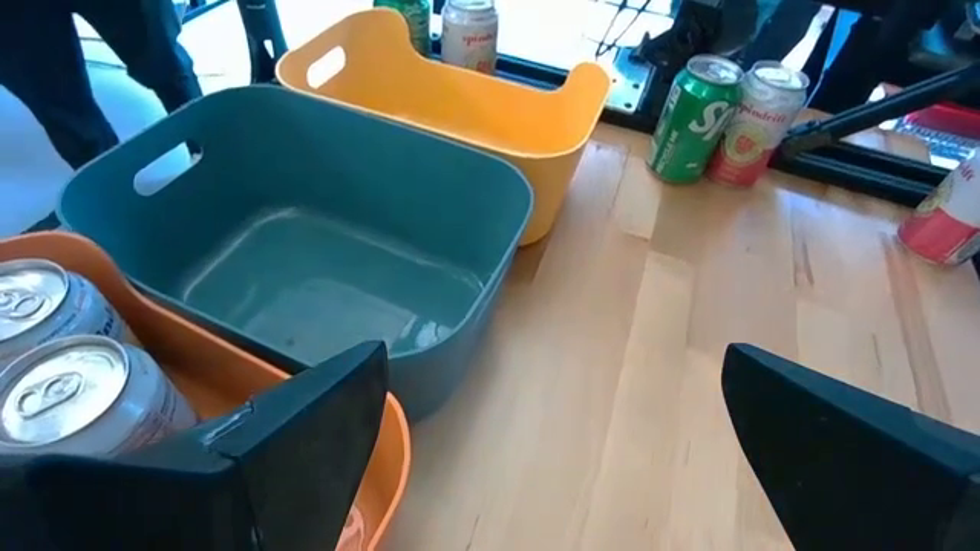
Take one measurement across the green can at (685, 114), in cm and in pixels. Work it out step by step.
True span: about 6.2 cm
Edge pixels: (665, 105), (720, 132)
Apparent span = sqrt((720 - 665)^2 + (132 - 105)^2) = 61 px
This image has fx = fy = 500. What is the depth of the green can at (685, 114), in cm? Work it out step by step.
Depth = focal length * true span / apparent span = 500 * 6.2 / 61 = 50.8 cm
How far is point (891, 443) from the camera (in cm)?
6.3
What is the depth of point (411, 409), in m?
0.330
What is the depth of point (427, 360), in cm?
28.1
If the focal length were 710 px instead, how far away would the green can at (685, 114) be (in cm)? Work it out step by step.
Depth = focal length * true span / apparent span = 710 * 6.2 / 61 = 72.2 cm
